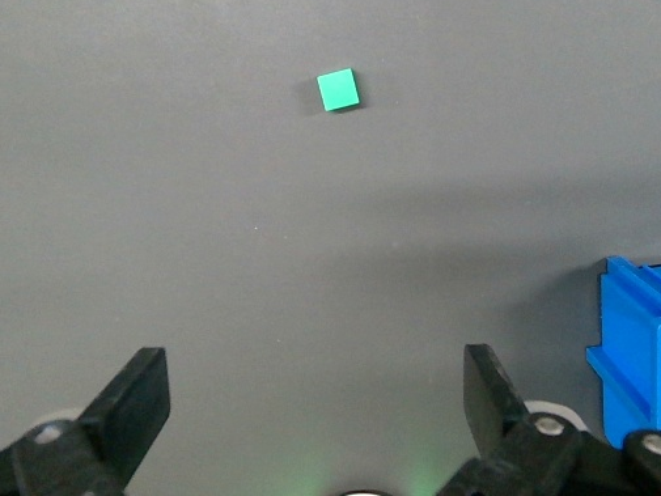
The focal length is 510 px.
gripper advance needed to reach the green cube at (338, 89): 368 mm.
wrist image vertical delta from the gripper's centerline to the green cube at (338, 89): Up 131 mm.
